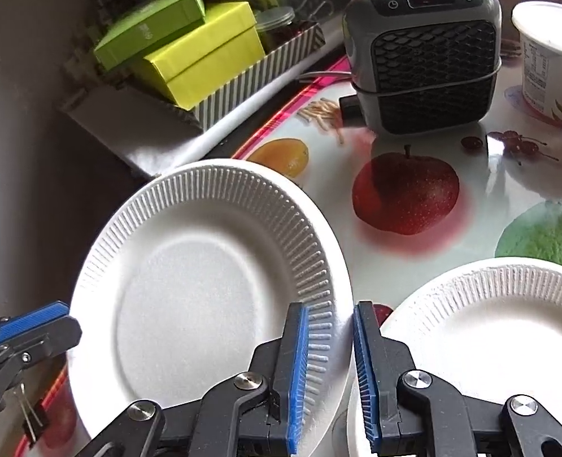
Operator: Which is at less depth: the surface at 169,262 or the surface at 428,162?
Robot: surface at 169,262
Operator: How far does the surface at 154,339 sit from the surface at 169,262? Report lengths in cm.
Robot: 4.2
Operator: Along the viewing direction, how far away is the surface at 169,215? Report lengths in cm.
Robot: 19.0
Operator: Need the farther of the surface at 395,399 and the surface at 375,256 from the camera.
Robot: surface at 375,256
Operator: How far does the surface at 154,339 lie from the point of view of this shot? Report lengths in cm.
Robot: 16.7
